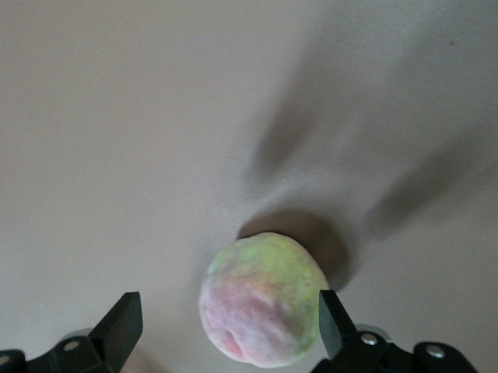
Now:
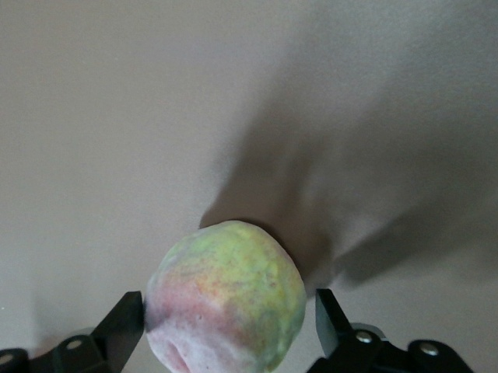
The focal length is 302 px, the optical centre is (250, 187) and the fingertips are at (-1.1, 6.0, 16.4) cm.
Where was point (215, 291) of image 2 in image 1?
[266, 290]
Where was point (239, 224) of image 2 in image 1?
[276, 236]
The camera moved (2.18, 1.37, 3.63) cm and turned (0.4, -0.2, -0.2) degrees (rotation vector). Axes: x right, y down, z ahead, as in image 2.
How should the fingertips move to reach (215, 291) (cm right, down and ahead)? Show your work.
Same point in image 1: (266, 290)
Lens distortion: small
Corrected for the turn = (266, 290) rotated by (-0.4, 0.2, 0.2) degrees = (267, 292)
Shift in x = 267 − 215 = 52 px
Pixels from centre = 267 − 250 = 17 px
Depth = (focal length × move right − pixels from centre × move ahead) / shift = (302 × 2.18 − 17 × 3.63) / 52 = (658.36 − 61.71) / 52 = 596.65 / 52 = 11.5 cm
Right of the camera = (x − centre x) × depth / focal length = (215 − 250) × 11.5 / 302 = -1.3 cm
Down from the camera = (y − centre y) × depth / focal length = (291 − 187) × 11.5 / 302 = 4.0 cm
From the fingertips = (right, down, depth) − fingertips = (-1.3, 4.0, 11.5) − (-1.1, 6.0, 16.4) = (-0.2, -2.0, -4.9) cm
Between the fingers? no
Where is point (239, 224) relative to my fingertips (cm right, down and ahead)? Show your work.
Same point in image 1: (276, 236)
Lens distortion: small
Corrected for the turn = (276, 236) rotated by (-0.4, 0.2, 0.2) degrees = (277, 238)
Shift in x = 277 − 239 = 38 px
Pixels from centre = 277 − 250 = 27 px
Depth = (focal length × move right − pixels from centre × move ahead) / shift = (302 × 2.18 − 27 × 3.63) / 38 = (658.36 − 98.01) / 38 = 560.35 / 38 = 14.7 cm
Right of the camera = (x − centre x) × depth / focal length = (239 − 250) × 14.7 / 302 = -0.5 cm
Down from the camera = (y − centre y) × depth / focal length = (224 − 187) × 14.7 / 302 = 1.8 cm
From the fingertips = (right, down, depth) − fingertips = (-0.5, 1.8, 14.7) − (-1.1, 6.0, 16.4) = (0.6, -4.2, -1.7) cm
Between the fingers? no
